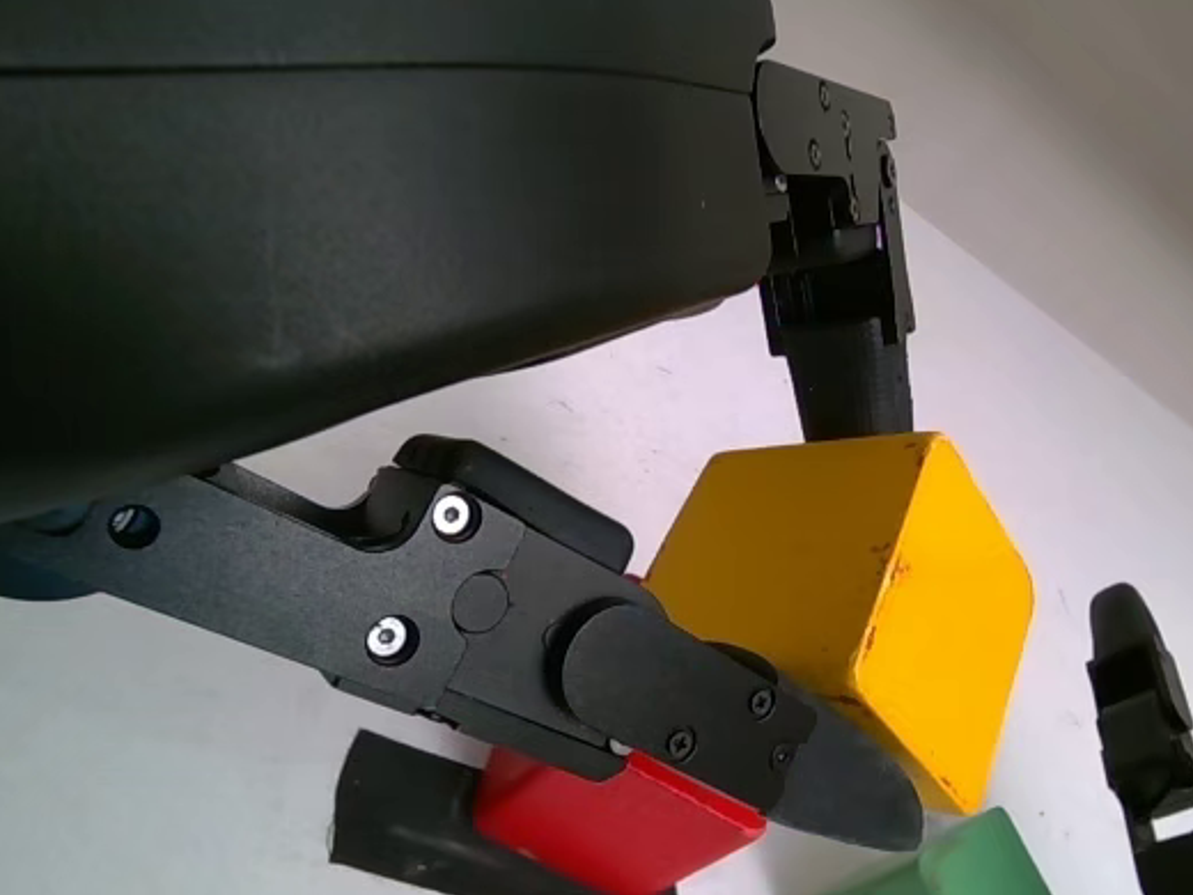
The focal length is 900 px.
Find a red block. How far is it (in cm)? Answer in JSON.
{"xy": [629, 836], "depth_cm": 18.2}
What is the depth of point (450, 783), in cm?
19.0
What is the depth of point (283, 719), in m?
0.176
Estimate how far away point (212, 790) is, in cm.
16.2
